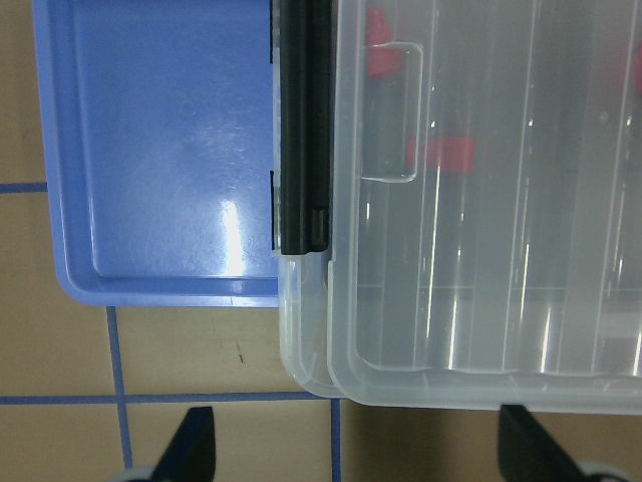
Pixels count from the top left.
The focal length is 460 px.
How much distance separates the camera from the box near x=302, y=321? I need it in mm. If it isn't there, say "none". 323
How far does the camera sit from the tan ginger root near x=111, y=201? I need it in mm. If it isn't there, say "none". none
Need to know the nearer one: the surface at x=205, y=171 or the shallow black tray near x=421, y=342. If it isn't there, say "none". none
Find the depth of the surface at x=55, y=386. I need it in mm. 519
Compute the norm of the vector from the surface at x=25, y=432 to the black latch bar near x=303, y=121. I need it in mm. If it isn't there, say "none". 503
